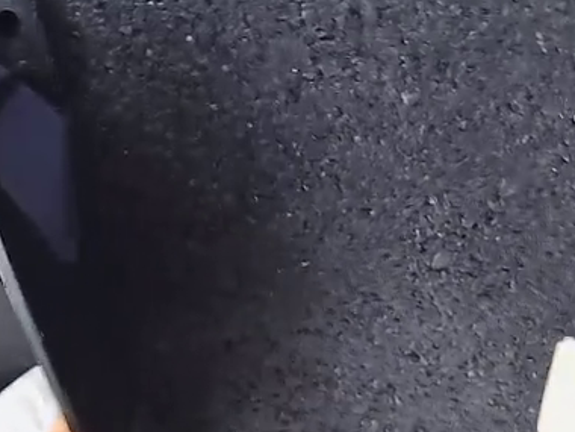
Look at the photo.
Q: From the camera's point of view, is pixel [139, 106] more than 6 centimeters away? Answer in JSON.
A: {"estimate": true}
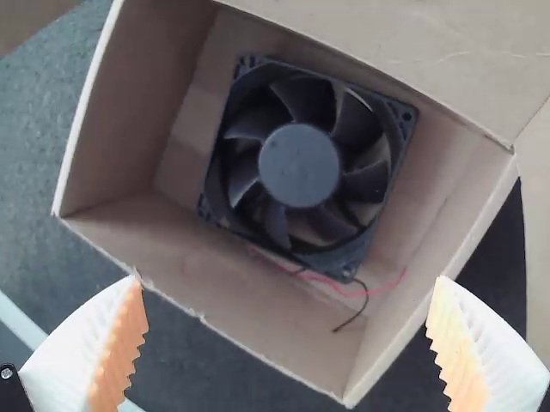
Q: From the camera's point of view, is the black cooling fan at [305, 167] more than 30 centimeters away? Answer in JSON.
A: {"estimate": false}
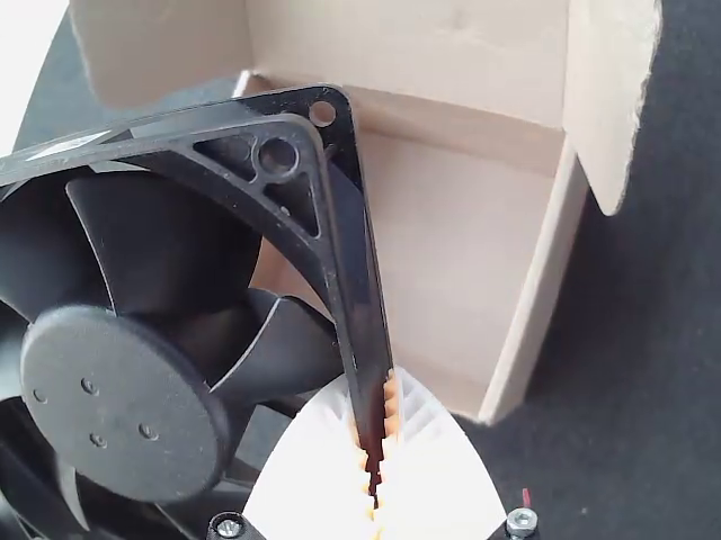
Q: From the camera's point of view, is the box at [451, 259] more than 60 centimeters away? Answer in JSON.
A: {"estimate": false}
